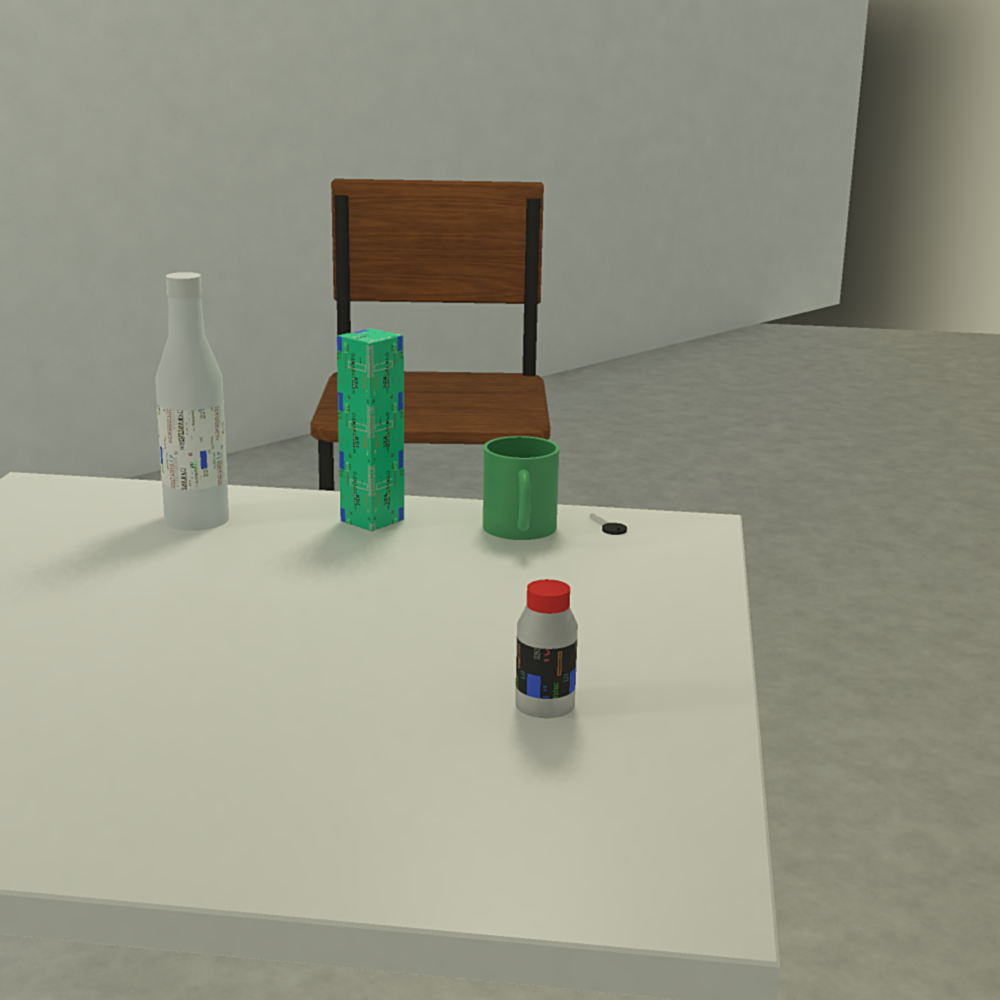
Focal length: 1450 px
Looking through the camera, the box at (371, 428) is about 1.31m away.
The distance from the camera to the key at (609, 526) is 1.36m.
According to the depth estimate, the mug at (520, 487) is 1.29m from the camera.
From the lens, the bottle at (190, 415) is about 1.30m away.
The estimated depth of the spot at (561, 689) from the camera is 1.00m.
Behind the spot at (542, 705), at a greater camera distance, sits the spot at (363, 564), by 0.27m.
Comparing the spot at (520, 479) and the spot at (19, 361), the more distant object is the spot at (19, 361).
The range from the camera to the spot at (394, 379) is 1.32m.
